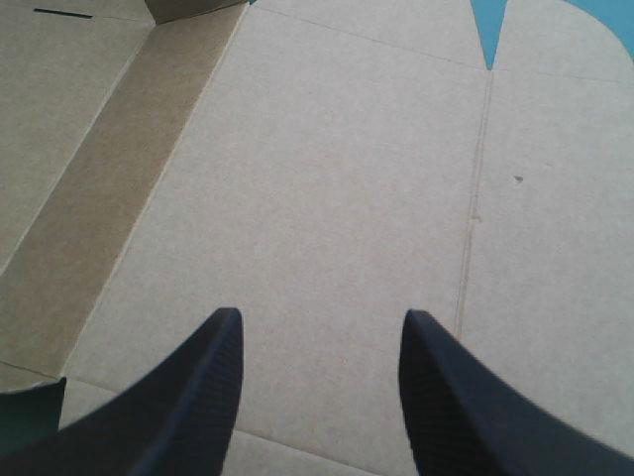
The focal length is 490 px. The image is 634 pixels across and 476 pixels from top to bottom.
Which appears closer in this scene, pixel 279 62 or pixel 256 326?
pixel 256 326

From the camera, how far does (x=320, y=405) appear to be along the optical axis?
0.797ft

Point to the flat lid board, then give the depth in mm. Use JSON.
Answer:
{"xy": [327, 169], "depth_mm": 316}

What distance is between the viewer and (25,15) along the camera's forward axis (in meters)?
0.427

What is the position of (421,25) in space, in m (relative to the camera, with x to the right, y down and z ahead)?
(0.082, -0.147, 0.381)

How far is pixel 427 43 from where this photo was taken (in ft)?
1.219

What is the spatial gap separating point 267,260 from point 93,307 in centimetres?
9.5

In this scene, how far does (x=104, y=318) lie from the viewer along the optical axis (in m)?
0.259

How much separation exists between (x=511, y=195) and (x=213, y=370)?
0.835 ft

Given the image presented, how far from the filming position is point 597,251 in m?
0.281

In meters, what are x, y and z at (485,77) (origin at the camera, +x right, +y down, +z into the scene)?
(0.121, -0.098, 0.351)

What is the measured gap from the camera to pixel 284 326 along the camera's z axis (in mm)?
261

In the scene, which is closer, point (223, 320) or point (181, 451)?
point (181, 451)

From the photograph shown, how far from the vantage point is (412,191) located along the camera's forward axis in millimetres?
305

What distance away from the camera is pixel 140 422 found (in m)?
0.071

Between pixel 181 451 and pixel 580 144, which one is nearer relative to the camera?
pixel 181 451

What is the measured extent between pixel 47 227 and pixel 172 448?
0.287 meters

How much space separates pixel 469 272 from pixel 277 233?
11.2 centimetres
